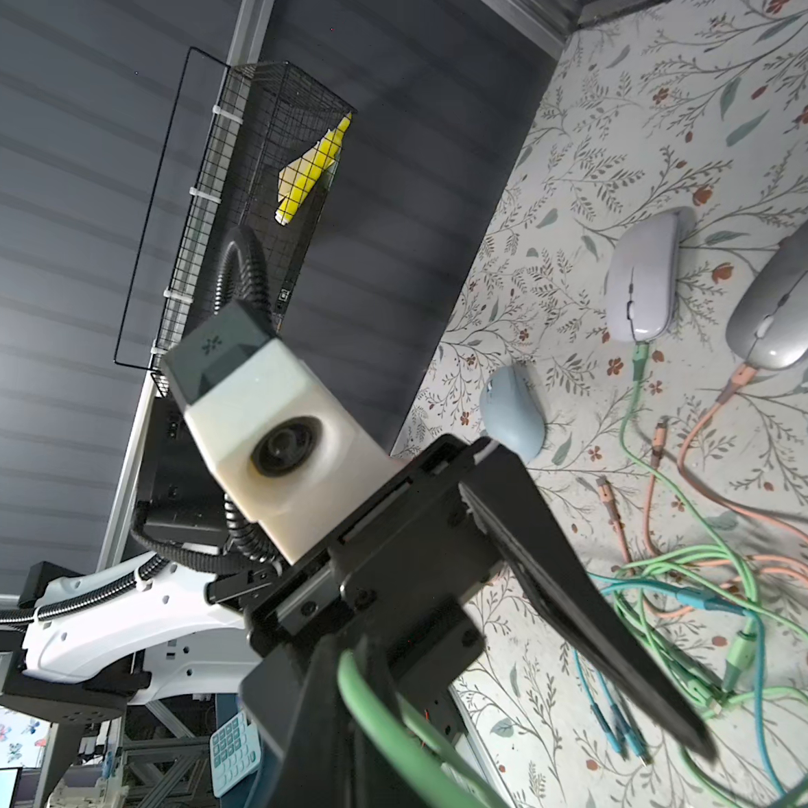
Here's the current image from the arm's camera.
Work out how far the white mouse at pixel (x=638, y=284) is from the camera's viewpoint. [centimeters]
41
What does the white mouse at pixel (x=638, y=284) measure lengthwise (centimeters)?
11
